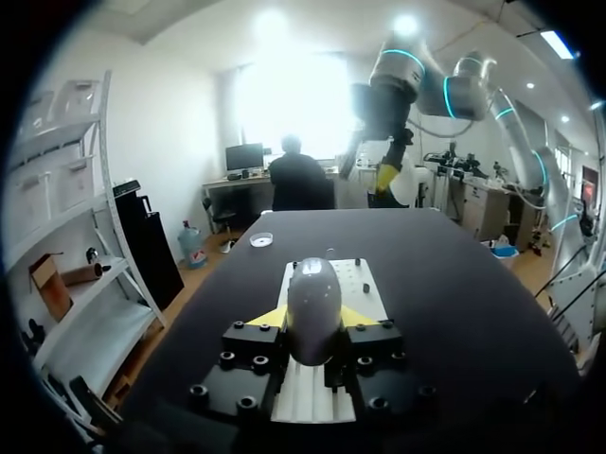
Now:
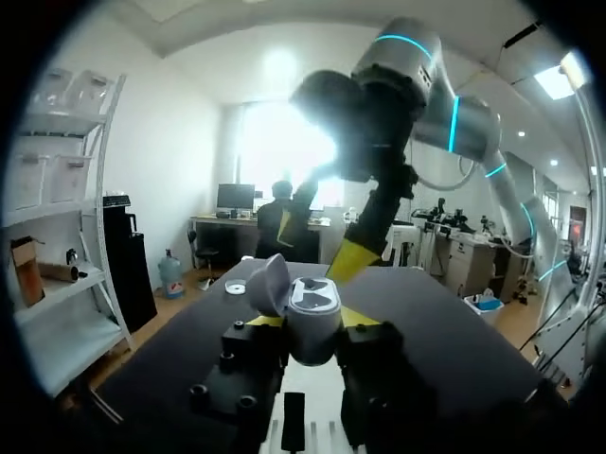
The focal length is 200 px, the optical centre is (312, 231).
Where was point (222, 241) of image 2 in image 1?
[238, 200]
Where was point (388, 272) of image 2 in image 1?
[405, 215]
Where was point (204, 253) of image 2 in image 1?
[221, 217]
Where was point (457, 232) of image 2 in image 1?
[471, 176]
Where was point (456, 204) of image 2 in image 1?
[468, 149]
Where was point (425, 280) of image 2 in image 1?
[441, 224]
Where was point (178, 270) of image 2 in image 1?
[198, 239]
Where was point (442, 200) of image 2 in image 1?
[453, 144]
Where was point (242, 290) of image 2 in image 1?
[268, 242]
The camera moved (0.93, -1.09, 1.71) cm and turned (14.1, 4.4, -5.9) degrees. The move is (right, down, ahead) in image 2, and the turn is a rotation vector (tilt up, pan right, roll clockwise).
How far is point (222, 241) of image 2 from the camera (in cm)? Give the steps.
Match in image 1: (238, 200)
Lens distortion: small
With the camera's turn undone = (238, 200) rotated by (-14.1, -4.4, 5.9) degrees = (222, 241)
Parallax in x = 222 - 222 = 0 px, too small to triangulate
Estimated depth ≈ 260.4 cm
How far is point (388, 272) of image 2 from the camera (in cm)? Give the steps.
Match in image 1: (405, 215)
Lens distortion: too large to triangulate
Estimated depth ≈ 64.5 cm
